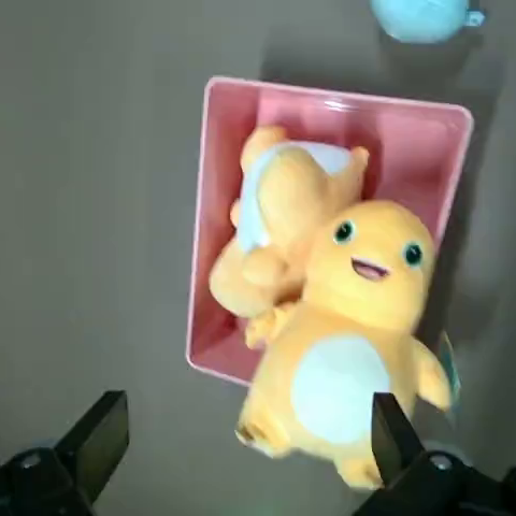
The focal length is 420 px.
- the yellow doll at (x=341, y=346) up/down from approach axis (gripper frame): 3.8 cm down
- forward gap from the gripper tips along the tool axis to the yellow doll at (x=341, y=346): 17.7 cm
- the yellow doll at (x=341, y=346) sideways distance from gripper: 5.9 cm to the right
